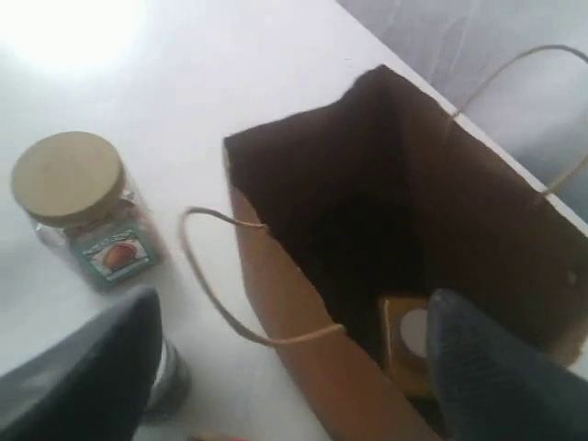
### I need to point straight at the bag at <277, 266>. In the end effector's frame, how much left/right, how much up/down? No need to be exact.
Left by 8 mm / down by 63 mm.

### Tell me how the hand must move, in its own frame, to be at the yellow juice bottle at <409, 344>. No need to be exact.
Right by 92 mm / down by 155 mm / forward by 188 mm.

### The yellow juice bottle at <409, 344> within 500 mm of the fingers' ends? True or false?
True.

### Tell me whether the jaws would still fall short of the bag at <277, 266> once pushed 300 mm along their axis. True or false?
False.

